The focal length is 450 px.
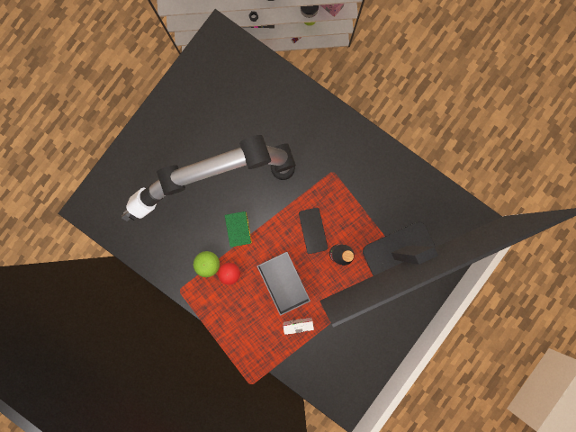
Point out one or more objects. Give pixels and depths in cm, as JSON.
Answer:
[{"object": "sponge", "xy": [238, 229], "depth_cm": 140.7}, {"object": "bin", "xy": [283, 283], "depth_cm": 143.3}, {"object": "box", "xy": [298, 326], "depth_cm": 135.5}, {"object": "phone", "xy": [313, 230], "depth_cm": 143.6}]

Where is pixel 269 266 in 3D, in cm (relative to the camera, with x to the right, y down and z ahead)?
(-5.9, 16.2, 143.6)

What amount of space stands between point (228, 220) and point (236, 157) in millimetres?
369

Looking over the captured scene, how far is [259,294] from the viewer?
1.434 m

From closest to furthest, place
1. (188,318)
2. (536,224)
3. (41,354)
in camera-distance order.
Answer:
(536,224) → (41,354) → (188,318)

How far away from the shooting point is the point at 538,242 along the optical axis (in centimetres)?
234.1

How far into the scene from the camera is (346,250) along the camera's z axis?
1.227 metres

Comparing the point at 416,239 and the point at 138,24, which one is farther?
the point at 138,24

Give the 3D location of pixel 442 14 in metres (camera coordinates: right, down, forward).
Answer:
(0.826, -1.076, 2.406)

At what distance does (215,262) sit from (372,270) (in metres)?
0.493

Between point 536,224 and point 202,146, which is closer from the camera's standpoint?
point 536,224

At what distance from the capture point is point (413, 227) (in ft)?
4.708

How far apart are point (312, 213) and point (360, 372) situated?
1.715 ft

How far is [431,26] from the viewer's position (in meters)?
2.403

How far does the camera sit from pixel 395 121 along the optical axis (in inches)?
93.52

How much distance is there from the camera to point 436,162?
2.364 meters

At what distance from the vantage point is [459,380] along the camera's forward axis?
230.3 centimetres

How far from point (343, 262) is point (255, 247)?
0.312m
